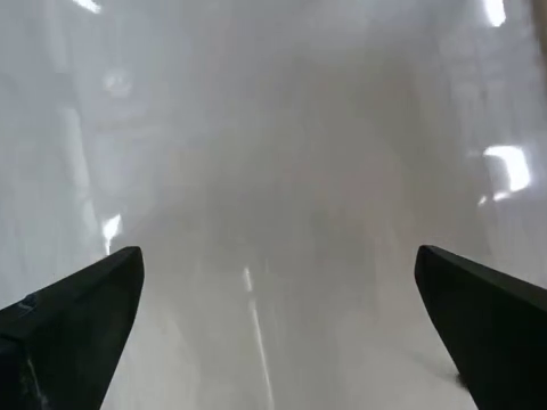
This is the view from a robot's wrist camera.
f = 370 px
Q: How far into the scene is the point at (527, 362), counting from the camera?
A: Depth: 0.073 m.
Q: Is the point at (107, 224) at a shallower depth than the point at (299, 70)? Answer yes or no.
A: yes
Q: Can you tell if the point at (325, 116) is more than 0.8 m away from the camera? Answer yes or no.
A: no
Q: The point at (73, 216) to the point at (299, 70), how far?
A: 0.224 m or so.
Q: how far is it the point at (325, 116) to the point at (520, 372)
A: 0.282 m
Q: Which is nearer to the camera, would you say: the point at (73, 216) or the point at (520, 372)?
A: The point at (520, 372) is closer.
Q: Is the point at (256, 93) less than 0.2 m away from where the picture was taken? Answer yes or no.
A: no
